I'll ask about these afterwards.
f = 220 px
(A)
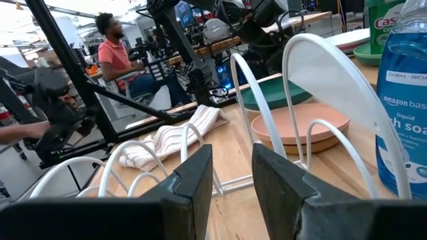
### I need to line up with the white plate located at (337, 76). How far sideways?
right 0.074 meters

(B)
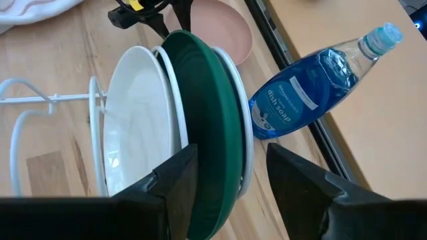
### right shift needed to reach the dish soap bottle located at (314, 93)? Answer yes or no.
yes

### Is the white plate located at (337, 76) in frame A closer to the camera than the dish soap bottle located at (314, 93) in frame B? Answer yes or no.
yes

